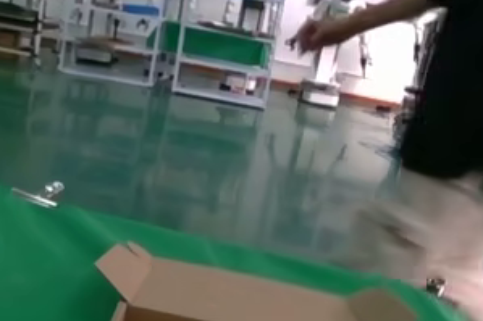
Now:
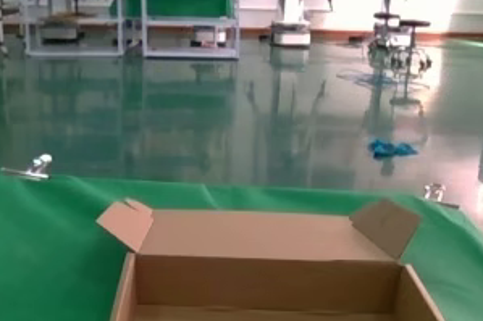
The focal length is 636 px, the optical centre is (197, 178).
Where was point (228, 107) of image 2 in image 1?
[246, 155]
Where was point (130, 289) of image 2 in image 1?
out of view
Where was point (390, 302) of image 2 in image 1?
out of view
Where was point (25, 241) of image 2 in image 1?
[21, 268]
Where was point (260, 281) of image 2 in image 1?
out of view
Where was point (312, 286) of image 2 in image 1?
out of view
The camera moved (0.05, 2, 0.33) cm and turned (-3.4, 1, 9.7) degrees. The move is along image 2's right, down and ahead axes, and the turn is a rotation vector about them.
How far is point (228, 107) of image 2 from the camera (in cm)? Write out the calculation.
Match in image 1: (246, 155)
Lens distortion: small
Corrected for the turn = (246, 155) rotated by (3.4, -1, -9.7) degrees = (227, 110)
Disparity in y = 110 − 107 = 3 px, too small to triangulate
Depth by eye ≈ 375.1 cm
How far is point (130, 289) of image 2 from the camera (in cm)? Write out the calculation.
Match in image 1: out of view, so can't triangulate
Depth by eye ≈ 51.2 cm
